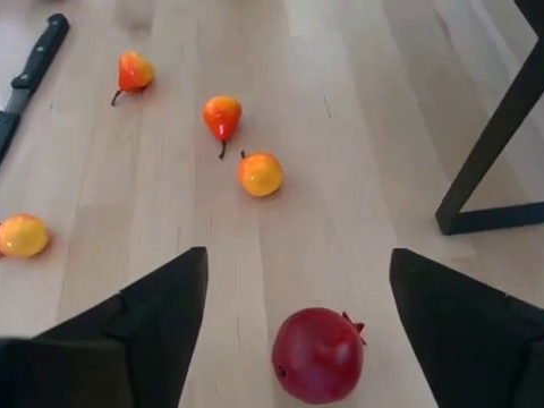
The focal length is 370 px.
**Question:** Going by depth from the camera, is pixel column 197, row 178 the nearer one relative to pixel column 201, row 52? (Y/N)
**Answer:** Y

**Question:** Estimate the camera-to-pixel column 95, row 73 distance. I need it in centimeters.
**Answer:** about 36 centimetres

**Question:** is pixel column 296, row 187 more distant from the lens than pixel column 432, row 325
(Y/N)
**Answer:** Y

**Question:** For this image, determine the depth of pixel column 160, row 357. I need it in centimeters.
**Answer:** about 7 centimetres

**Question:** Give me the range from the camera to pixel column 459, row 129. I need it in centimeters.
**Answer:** about 29 centimetres

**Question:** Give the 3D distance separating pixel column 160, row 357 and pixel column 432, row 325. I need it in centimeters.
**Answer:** about 6 centimetres

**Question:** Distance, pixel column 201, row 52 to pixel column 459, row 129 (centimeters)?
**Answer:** about 24 centimetres

